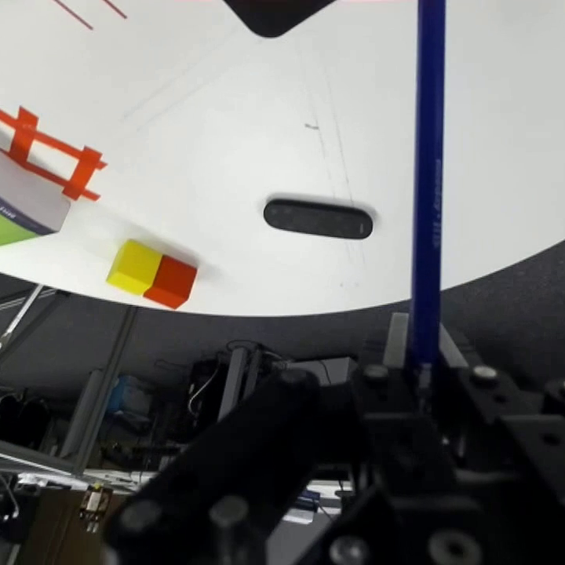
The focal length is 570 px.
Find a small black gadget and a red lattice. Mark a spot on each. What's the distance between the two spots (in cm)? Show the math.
Small black gadget: pixel (319, 220), depth ≈ 59.8 cm
Red lattice: pixel (59, 145), depth ≈ 58.6 cm
Offset across the image ≈ 27.9 cm
Depth offset = 59.8 − 58.6 = 1.2 cm
Straight-line distance = √(offset across the image² + depth offset²) = √(27.9² + 1.2²) = 27.9 cm
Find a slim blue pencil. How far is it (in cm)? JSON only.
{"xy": [428, 181], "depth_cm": 14.6}
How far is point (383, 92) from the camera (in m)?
0.451
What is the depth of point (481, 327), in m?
2.387
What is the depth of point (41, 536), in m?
4.389
